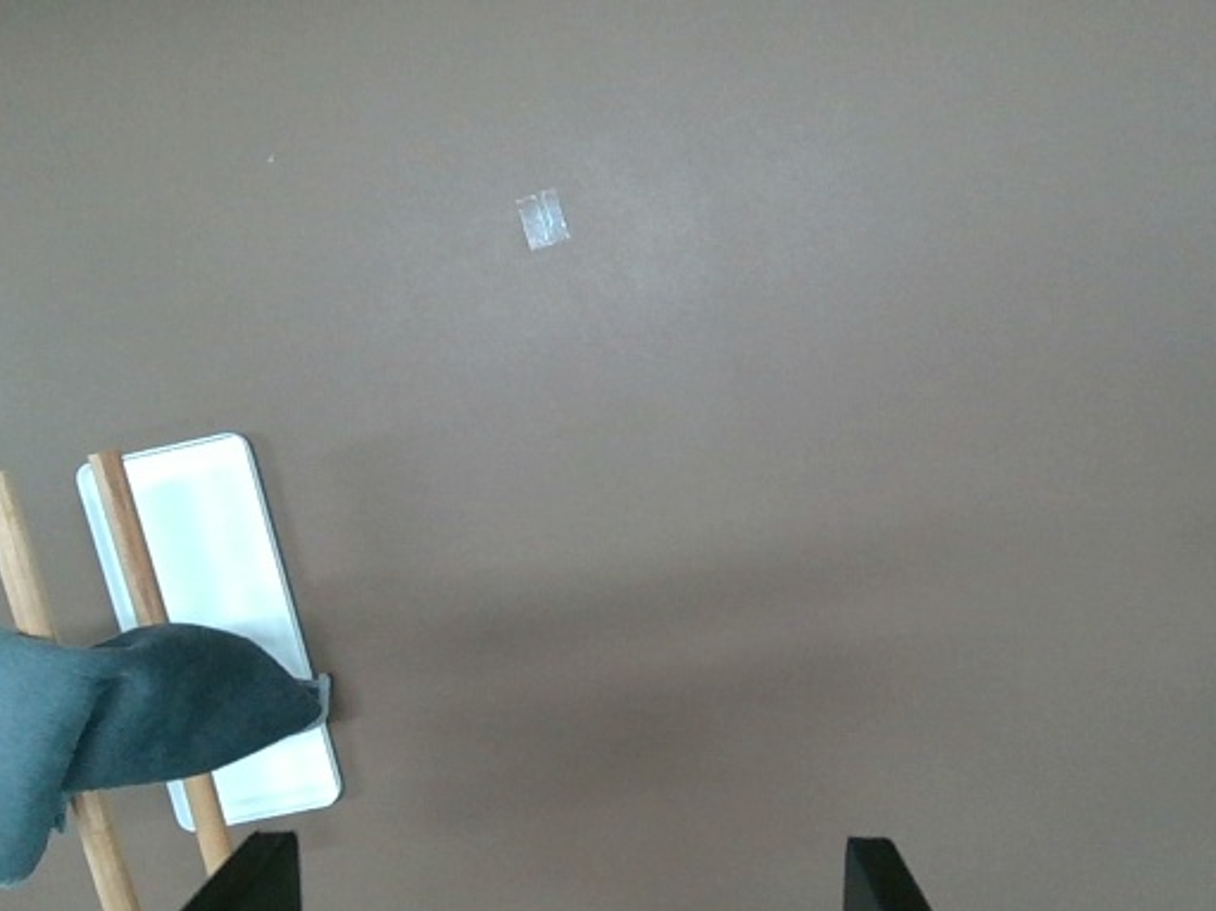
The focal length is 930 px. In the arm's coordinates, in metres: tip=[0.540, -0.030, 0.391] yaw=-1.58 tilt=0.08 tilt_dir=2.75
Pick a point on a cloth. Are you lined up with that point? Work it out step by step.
Cloth: pixel (39, 721)
Going straight down, the gripper lands at: (638, 502)
Offset right in the picture ≈ -0.263 m
Offset up in the picture ≈ -0.068 m
Picture right, in the arm's axes = (cos(yaw), sin(yaw)) = (cos(-1.58), sin(-1.58)) = (-0.009, -1.000)
Picture up, in the arm's axes = (-sin(yaw), cos(yaw)) = (1.000, -0.009)
Move = offset right × picture right + offset up × picture up = -0.263 × (-0.009, -1.000) + (-0.068) × (1.000, -0.009) = (-0.066, 0.264) m
New position = tip + move = (0.540, -0.030) + (-0.066, 0.264) = (0.474, 0.234) m
Length of the move = √((-0.066)² + 0.264²) = 0.272 m
Lined up (within 0.02 m)? 0.272 ≥ 0.02, so no
